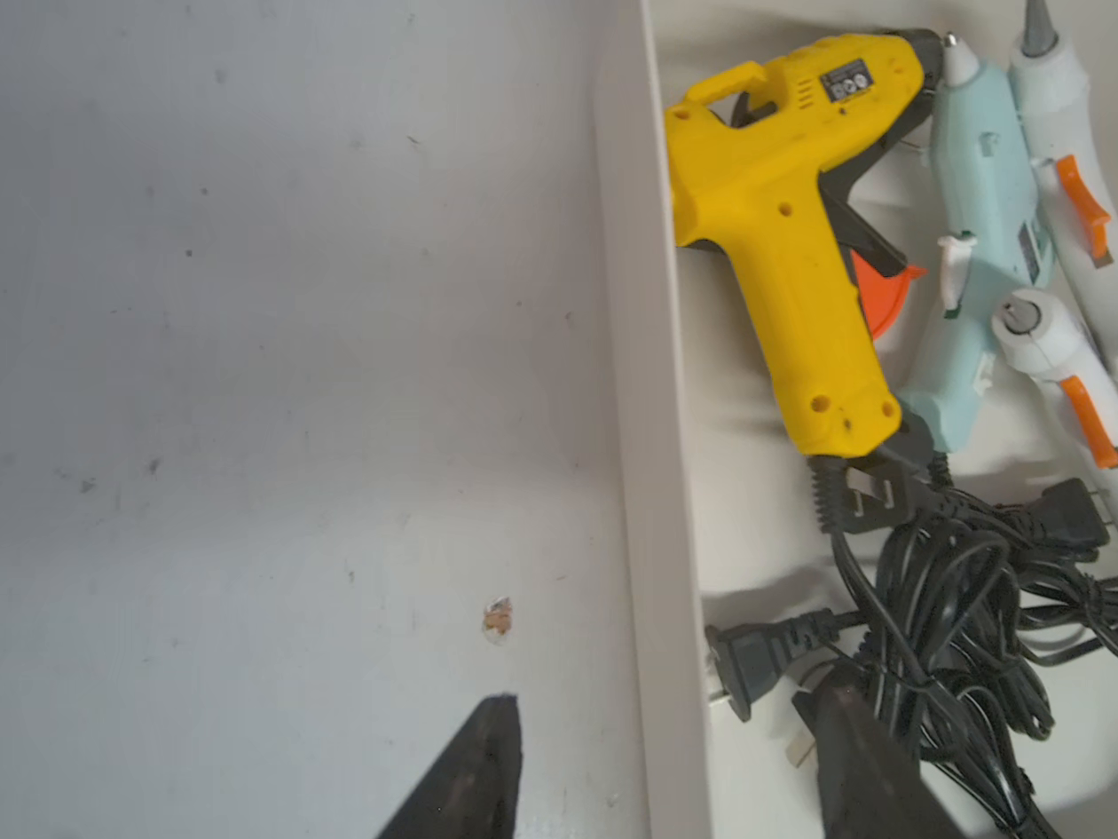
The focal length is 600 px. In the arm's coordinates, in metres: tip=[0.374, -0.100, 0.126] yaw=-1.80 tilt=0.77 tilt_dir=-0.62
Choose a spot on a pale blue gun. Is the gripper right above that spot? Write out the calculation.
Pale blue gun: pixel (1000, 252)
Where the gripper would land: (499, 591)
Offset right in the image ≈ 0.186 m
Offset up in the image ≈ 0.114 m
Image right, in the arm's axes = (cos(yaw), sin(yaw)) = (cos(-1.80), sin(-1.80)) = (-0.227, -0.974)
Image up, in the arm's axes = (-sin(yaw), cos(yaw)) = (0.974, -0.227)
Move = offset right × image right + offset up × image up = 0.186 × (-0.227, -0.974) + 0.114 × (0.974, -0.227) = (0.069, -0.207) m
New position = tip + move = (0.374, -0.100) + (0.069, -0.207) = (0.443, -0.307) m
Length of the move = √(0.069² + (-0.207)²) = 0.218 m
Lined up (within 0.02 m)? 0.218 ≥ 0.02, so no
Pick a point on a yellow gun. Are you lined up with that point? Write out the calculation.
Yellow gun: pixel (763, 174)
Where the gripper would land: (499, 591)
Offset right in the image ≈ 0.072 m
Offset up in the image ≈ 0.122 m
Image right, in the arm's axes = (cos(yaw), sin(yaw)) = (cos(-1.80), sin(-1.80)) = (-0.227, -0.974)
Image up, in the arm's axes = (-sin(yaw), cos(yaw)) = (0.974, -0.227)
Move = offset right × image right + offset up × image up = 0.072 × (-0.227, -0.974) + 0.122 × (0.974, -0.227) = (0.102, -0.098) m
New position = tip + move = (0.374, -0.100) + (0.102, -0.098) = (0.476, -0.198) m
Length of the move = √(0.102² + (-0.098)²) = 0.141 m
Lined up (within 0.02 m)? 0.141 ≥ 0.02, so no
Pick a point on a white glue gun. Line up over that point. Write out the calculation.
White glue gun: pixel (1042, 337)
Where the gripper would land: (499, 591)
Offset right in the image ≈ 0.183 m
Offset up in the image ≈ 0.079 m
Image right, in the arm's axes = (cos(yaw), sin(yaw)) = (cos(-1.80), sin(-1.80)) = (-0.227, -0.974)
Image up, in the arm's axes = (-sin(yaw), cos(yaw)) = (0.974, -0.227)
Move = offset right × image right + offset up × image up = 0.183 × (-0.227, -0.974) + 0.079 × (0.974, -0.227) = (0.035, -0.196) m
New position = tip + move = (0.374, -0.100) + (0.035, -0.196) = (0.409, -0.296) m
Length of the move = √(0.035² + (-0.196)²) = 0.199 m
Lined up to begin with (within 0.02 m)? 0.199 ≥ 0.02, so no
